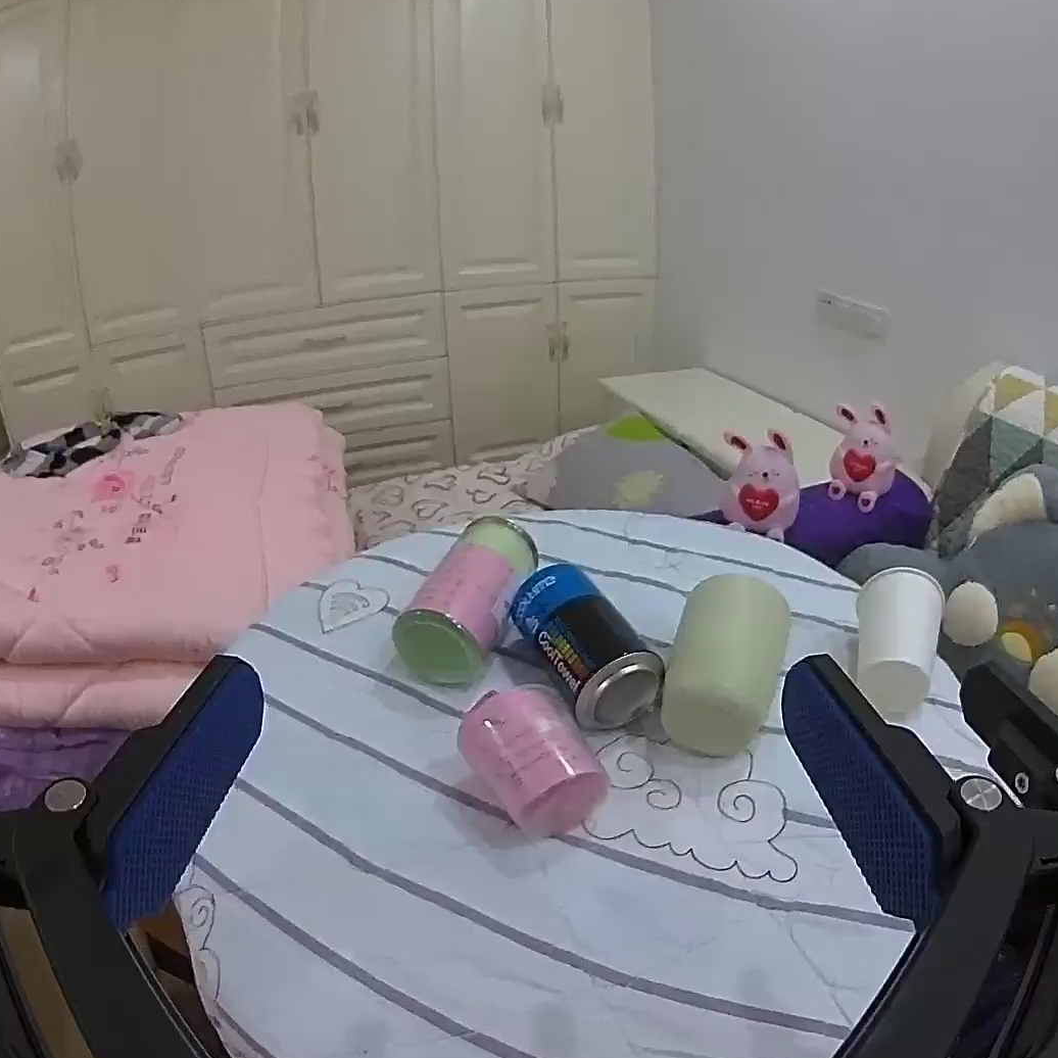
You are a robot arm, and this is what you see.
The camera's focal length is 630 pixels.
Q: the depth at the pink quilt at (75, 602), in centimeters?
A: Around 73.5cm.
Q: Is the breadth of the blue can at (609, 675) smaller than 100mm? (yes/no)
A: Yes
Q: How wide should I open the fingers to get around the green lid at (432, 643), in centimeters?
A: Best guess: 6.5cm.
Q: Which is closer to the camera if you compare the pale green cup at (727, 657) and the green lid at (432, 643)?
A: The pale green cup is nearer the lens.
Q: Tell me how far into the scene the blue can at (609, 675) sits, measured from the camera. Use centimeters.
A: The depth is 35.5cm.
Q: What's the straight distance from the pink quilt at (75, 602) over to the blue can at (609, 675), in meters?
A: Around 0.795m.
